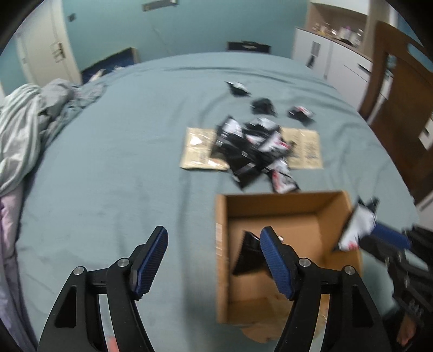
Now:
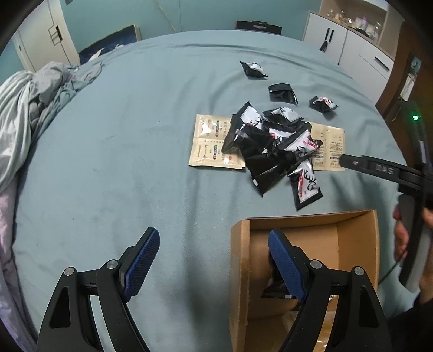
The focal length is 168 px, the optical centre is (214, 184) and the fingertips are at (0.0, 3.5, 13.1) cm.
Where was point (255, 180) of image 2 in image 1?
[237, 177]
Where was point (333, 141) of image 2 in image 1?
[306, 142]
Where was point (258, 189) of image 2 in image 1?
[239, 184]
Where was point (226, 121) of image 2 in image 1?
[212, 132]
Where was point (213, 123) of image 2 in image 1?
[201, 135]
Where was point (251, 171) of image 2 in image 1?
[233, 170]
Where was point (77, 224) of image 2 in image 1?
[81, 219]
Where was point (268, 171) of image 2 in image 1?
[246, 168]
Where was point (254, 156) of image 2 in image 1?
[233, 156]
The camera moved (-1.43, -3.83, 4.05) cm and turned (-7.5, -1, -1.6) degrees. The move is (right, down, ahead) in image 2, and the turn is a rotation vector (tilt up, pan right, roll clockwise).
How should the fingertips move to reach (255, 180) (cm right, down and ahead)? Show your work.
In image 1: (237, 177)
Lens distortion: small
With the camera's turn undone = (237, 177) rotated by (7.5, 1, 1.6) degrees = (241, 155)
Disparity in y = 155 - 180 = -25 px
Pixels from centre = 155 - 184 = -29 px
Depth = (focal length * move down - pixels from centre * move ahead) / disparity = (168 * (-3.83) - (-29) * 4.05) / (-25) = (-643.44 - (-117.45)) / (-25) = -525.99 / (-25) = 21.0 cm
Right of the camera ~ 5.3 cm
Down from the camera ~ -0.5 cm
Offset = (right, down, depth) - fingertips = (5.3, -0.5, 21.0) - (0.0, 3.5, 13.1) = (5.3, -4.0, 7.9) cm
Would closing now pinch that exact spot? no
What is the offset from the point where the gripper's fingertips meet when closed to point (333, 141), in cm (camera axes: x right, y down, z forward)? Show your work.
In image 1: (306, 142)
Lens distortion: too large to triangulate
Depth ~ 22.3 cm
Right of the camera ~ 19.9 cm
Down from the camera ~ -7.3 cm
Offset = (right, down, depth) - fingertips = (19.9, -7.3, 22.3) - (0.0, 3.5, 13.1) = (19.9, -10.8, 9.2) cm
Would closing now pinch that exact spot? no
